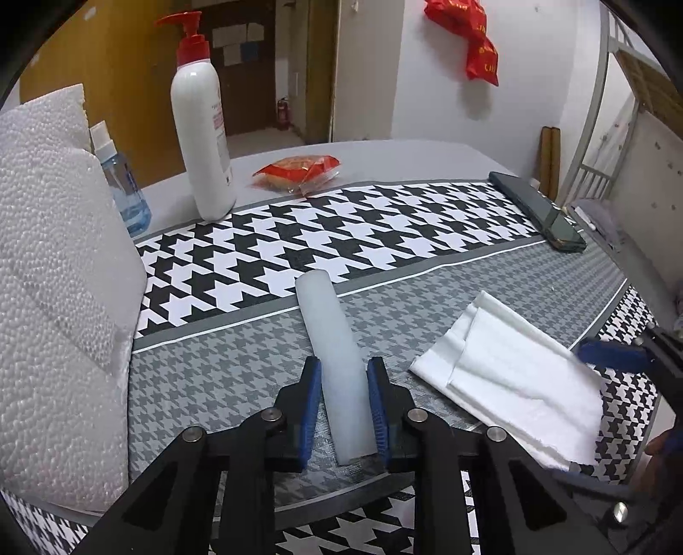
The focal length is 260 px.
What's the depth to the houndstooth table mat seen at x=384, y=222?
21.6 cm

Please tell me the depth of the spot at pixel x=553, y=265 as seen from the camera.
20.0 cm

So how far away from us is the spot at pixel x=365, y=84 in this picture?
110.1 cm

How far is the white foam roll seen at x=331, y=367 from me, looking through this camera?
12.2 cm

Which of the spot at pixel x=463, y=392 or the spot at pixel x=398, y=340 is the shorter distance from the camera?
the spot at pixel x=463, y=392

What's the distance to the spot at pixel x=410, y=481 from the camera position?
9.5 cm

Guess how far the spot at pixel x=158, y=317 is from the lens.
14.4 cm

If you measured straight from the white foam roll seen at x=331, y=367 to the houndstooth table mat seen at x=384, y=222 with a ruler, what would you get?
14.1 cm

